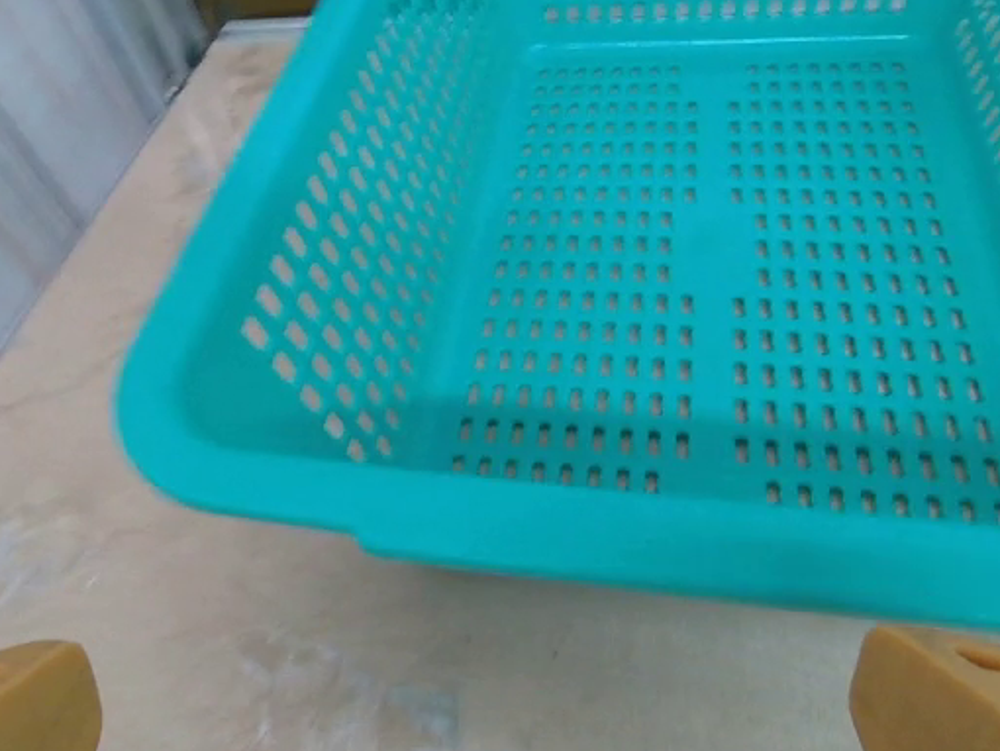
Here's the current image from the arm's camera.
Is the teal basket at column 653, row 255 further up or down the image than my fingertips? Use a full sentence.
The teal basket at column 653, row 255 is further up in the image.

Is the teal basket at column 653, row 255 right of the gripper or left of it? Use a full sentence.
To grasp the teal basket, the jaws have to slide right.

